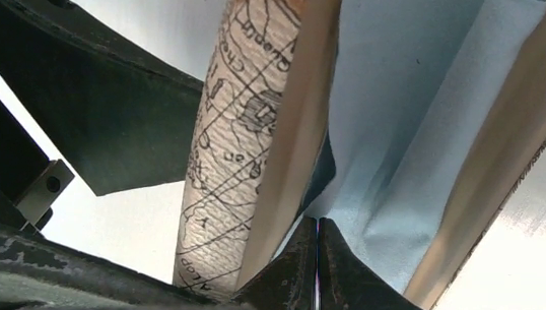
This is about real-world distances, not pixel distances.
As the crow flies, the spot at pixel (x=398, y=218) to the spot at pixel (x=531, y=270) is 5 centimetres.
Relative to the camera, the spot at pixel (x=531, y=270) sits at a depth of 13 centimetres.
The range from the camera to the spot at pixel (x=398, y=218) is 14 centimetres.
Checking the spot at pixel (x=181, y=179) against the spot at pixel (x=182, y=249), the farther from the camera turns out to be the spot at pixel (x=181, y=179).
Of the spot at pixel (x=37, y=79) and the spot at pixel (x=461, y=77), the lower depth value goes to the spot at pixel (x=461, y=77).
